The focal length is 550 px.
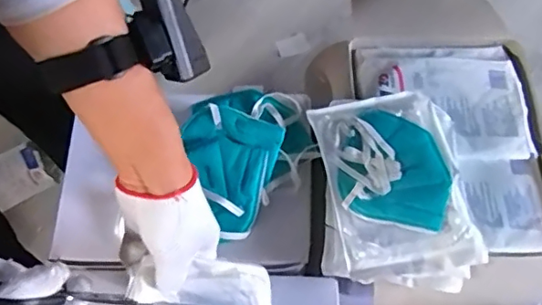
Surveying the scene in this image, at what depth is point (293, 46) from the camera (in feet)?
4.124

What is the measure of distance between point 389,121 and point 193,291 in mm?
258

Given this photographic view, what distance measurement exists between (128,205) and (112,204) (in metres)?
0.172

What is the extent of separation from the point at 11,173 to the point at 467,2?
98.4cm

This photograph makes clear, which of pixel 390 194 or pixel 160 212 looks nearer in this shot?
pixel 160 212

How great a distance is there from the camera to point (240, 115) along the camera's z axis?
0.572 metres

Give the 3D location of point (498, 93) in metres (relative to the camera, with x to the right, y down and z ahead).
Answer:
(0.251, -0.065, 0.604)

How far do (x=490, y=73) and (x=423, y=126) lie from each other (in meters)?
0.123

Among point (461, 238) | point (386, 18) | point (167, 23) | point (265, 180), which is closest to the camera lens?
point (167, 23)

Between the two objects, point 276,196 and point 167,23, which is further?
point 276,196

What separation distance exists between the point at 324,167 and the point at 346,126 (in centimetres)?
4.9

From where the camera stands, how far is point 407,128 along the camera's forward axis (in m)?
0.558

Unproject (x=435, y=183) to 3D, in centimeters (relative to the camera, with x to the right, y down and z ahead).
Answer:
(15.6, 2.9, 51.9)

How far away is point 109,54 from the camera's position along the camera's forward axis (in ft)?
1.166

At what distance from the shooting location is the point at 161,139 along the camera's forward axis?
15.32 inches

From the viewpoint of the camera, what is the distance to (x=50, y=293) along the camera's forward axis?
401mm

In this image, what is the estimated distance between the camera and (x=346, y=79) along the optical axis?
0.633m

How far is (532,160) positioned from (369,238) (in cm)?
21.1

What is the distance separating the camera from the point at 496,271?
0.519 meters

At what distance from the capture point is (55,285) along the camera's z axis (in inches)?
15.87

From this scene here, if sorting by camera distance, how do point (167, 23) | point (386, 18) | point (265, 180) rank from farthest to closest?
point (386, 18), point (265, 180), point (167, 23)

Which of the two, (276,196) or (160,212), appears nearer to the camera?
(160,212)

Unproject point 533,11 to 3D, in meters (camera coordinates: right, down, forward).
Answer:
(0.629, -0.338, 1.313)
